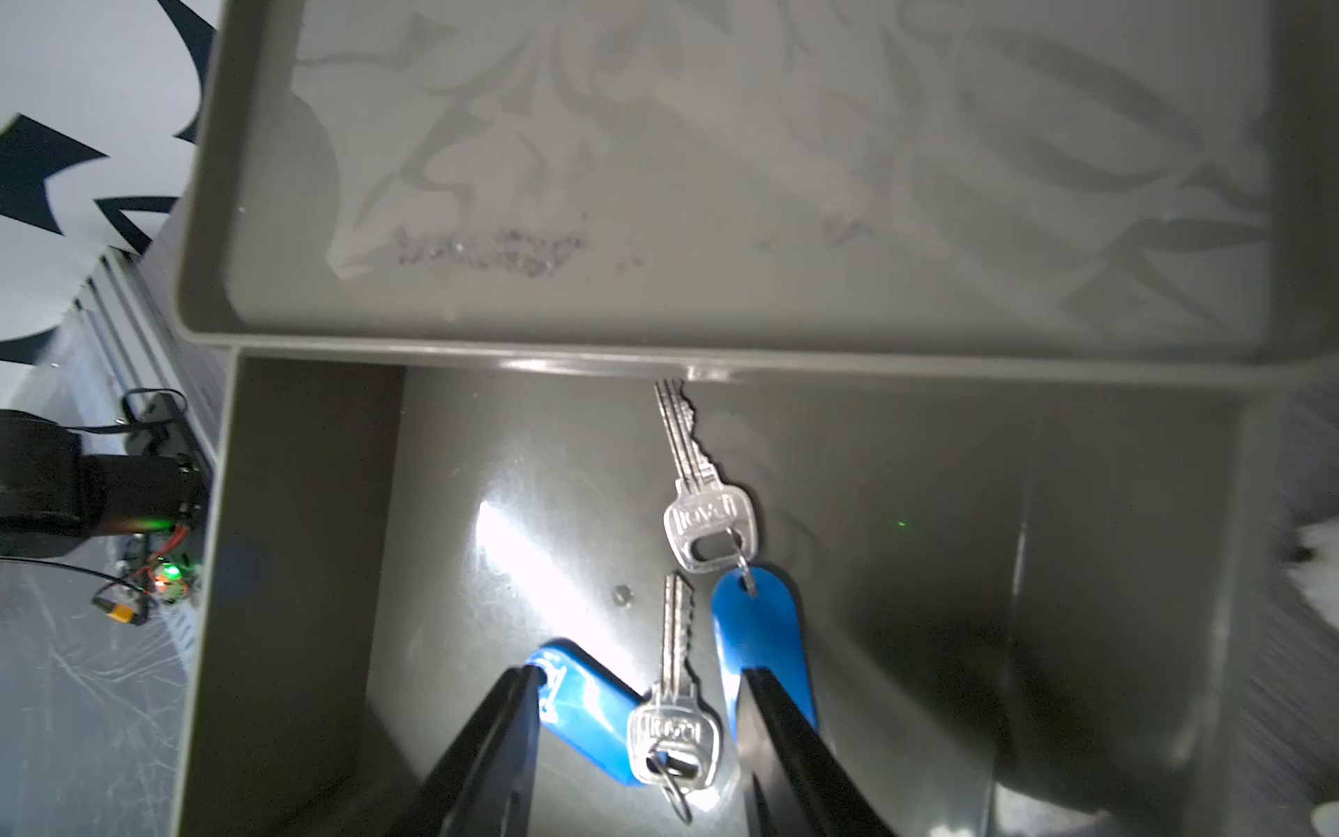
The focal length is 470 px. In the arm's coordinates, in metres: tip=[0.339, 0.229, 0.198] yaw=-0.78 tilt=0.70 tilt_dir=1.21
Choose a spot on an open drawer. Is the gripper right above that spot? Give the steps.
Open drawer: pixel (303, 545)
Going straight down, the gripper lands at: (691, 641)
Error right in the image: about -0.113 m
Error up in the image: about 0.023 m
Image right, in the arm's axes = (cos(yaw), sin(yaw)) = (cos(-0.78), sin(-0.78)) = (0.711, -0.703)
Image up, in the arm's axes = (-sin(yaw), cos(yaw)) = (0.703, 0.711)
Move = error right * image right + error up * image up = -0.113 * (0.711, -0.703) + 0.023 * (0.703, 0.711) = (-0.064, 0.096) m
Goal = tip + move = (0.339, 0.229) + (-0.064, 0.096) = (0.275, 0.325) m
Length of the move = sqrt((-0.064)^2 + 0.096^2) = 0.115 m
Lined up (within 0.02 m)? 0.115 >= 0.02, so no
